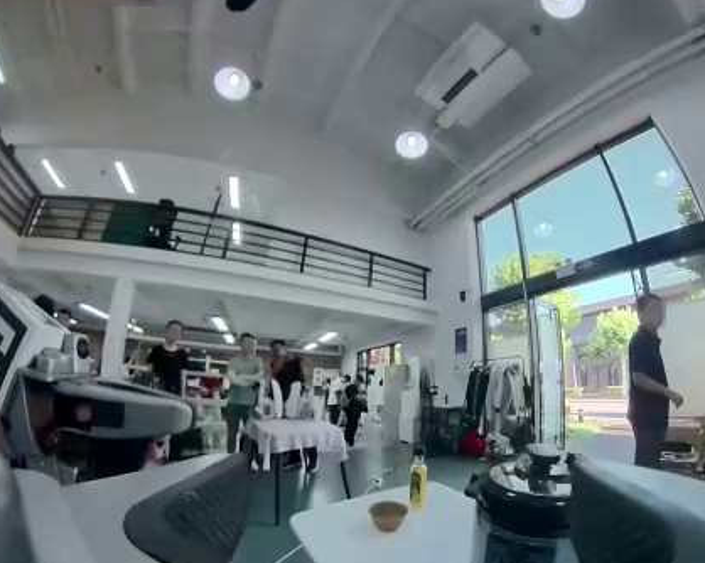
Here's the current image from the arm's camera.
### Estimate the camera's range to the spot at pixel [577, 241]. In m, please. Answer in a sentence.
The range from the camera to the spot at pixel [577, 241] is 3.197 m.

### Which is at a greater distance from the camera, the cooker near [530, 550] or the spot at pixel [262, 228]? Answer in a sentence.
Depth comparison of the cooker near [530, 550] and the spot at pixel [262, 228]: the farther is the spot at pixel [262, 228].

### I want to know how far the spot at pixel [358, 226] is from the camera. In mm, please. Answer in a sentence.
From the viewpoint of this photo, the spot at pixel [358, 226] is 6153 mm away.

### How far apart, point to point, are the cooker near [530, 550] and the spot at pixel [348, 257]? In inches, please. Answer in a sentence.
The distance of the cooker near [530, 550] from the spot at pixel [348, 257] is about 213.7 in.

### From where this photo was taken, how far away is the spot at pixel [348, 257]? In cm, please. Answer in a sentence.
The spot at pixel [348, 257] is at a depth of 553.2 cm.

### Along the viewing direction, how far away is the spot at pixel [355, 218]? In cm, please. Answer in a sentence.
Measured from the camera, the spot at pixel [355, 218] is 619.5 cm away.

